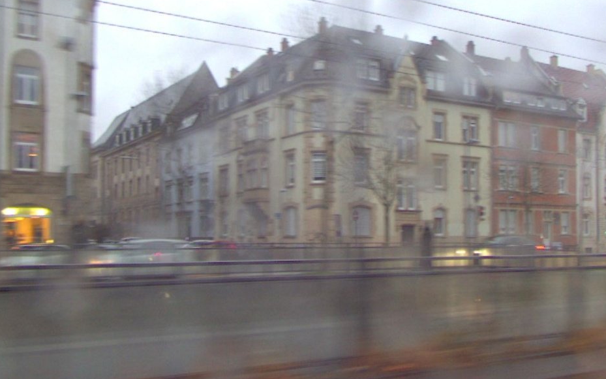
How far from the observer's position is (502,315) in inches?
248

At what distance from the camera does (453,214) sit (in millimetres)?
51102

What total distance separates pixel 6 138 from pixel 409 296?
3280 centimetres

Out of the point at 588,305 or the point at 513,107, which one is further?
the point at 513,107

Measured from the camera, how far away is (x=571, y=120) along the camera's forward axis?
195 feet

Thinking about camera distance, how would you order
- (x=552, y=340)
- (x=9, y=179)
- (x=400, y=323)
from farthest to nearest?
(x=9, y=179)
(x=552, y=340)
(x=400, y=323)

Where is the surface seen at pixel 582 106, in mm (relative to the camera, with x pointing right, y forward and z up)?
(26060, 61225, 7388)

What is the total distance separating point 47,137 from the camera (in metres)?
35.0

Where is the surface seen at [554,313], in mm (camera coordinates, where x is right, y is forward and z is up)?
(2700, 6952, -1285)

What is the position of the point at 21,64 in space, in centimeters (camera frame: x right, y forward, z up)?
(-1525, 3471, 649)

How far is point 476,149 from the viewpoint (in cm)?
5273

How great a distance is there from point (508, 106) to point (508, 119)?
105 cm

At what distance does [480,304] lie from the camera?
6.08 metres

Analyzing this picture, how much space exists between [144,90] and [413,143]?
992 inches

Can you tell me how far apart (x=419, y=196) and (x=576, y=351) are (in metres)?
42.5

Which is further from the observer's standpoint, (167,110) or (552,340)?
(167,110)

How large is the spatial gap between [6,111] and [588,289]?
108 ft

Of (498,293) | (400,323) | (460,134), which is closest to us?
(400,323)

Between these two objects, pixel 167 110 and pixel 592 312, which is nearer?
pixel 592 312

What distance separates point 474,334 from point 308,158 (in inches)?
1549

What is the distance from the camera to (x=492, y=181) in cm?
5330

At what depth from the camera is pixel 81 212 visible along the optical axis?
119 ft

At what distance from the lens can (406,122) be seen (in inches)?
1916
